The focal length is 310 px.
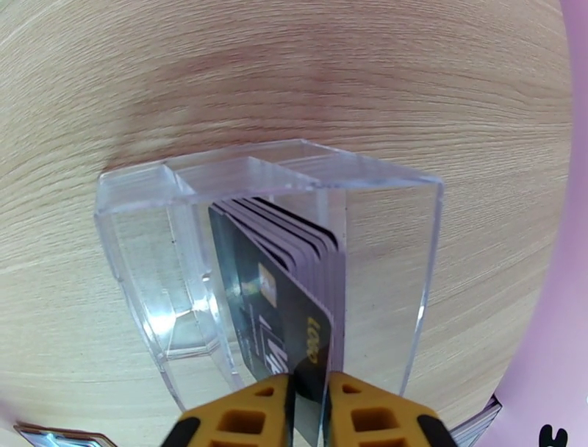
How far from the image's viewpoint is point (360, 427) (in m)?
0.07

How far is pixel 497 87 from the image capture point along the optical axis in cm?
14.0

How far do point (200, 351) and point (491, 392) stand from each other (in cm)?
39.2

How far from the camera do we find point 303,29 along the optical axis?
108mm

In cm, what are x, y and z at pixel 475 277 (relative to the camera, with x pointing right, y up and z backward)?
(12.4, -3.3, -19.6)

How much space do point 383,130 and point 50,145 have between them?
6.13 inches

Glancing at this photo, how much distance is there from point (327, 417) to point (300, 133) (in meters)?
0.11

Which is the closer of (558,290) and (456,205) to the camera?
(456,205)

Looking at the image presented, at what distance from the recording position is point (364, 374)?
8.05 inches

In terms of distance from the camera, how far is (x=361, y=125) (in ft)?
0.43

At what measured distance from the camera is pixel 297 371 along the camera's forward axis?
0.09 metres

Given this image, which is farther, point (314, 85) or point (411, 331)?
point (411, 331)

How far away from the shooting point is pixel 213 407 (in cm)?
6.7

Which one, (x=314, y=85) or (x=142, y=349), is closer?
(x=314, y=85)

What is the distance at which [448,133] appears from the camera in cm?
14.4

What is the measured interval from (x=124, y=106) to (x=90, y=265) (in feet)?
0.26

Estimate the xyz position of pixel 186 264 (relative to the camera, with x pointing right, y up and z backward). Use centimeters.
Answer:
(-5.4, -1.6, -13.7)
